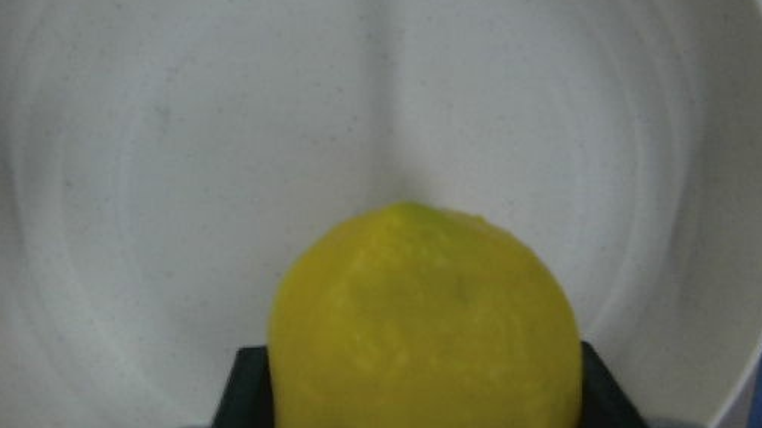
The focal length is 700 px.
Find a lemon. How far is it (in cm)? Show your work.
Position in the image: (425, 356)
Edges: (269, 345), (578, 345)
Size in pixels = 578 - 269 = 309 px
Physical size ≈ 5.9 cm
Distance = focal length * physical size / size in pixels = 700 * 5.9 / 309 = 13.4 cm
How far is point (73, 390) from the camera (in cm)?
17.5
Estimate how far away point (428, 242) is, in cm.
13.7
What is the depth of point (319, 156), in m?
0.172
